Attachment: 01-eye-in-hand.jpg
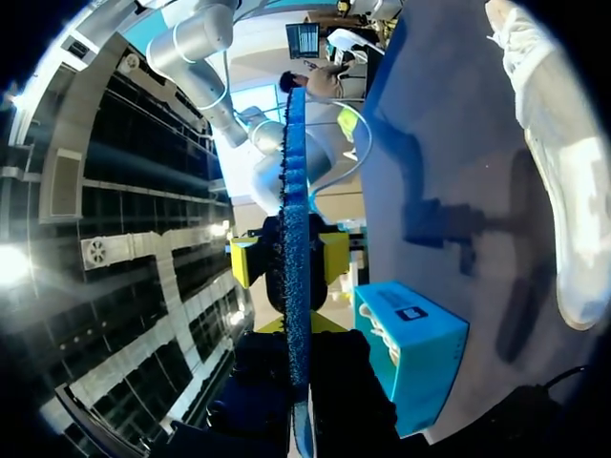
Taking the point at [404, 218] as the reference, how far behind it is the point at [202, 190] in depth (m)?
4.96m
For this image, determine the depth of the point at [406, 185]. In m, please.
0.45m
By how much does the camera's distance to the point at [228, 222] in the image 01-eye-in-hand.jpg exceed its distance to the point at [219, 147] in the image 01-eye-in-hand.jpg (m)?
4.95m
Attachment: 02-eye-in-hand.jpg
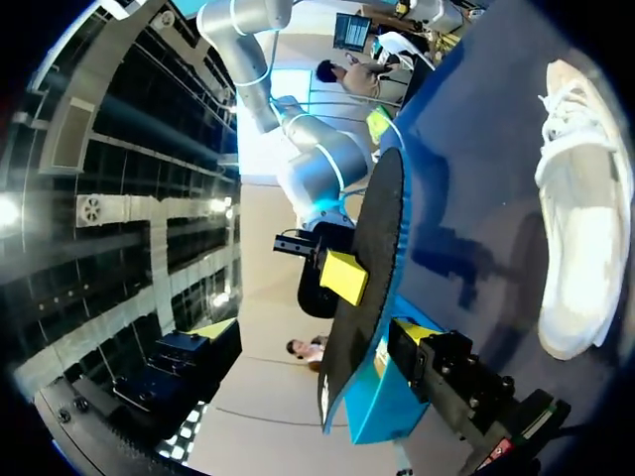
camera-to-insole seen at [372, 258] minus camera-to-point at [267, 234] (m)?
-2.28m
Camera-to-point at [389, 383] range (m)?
0.28m
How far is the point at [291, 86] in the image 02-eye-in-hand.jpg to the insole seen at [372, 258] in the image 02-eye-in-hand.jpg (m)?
1.88m
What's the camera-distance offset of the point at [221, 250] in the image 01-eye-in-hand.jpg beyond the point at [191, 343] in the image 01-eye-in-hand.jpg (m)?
1.95m
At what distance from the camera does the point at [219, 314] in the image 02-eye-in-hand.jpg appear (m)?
6.38m
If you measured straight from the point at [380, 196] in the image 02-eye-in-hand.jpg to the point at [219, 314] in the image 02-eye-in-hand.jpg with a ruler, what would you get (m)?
7.51m
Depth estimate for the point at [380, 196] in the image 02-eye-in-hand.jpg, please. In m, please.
0.12m
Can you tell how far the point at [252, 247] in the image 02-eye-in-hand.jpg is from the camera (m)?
2.46m
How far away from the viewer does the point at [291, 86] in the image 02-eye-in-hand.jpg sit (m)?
1.41m
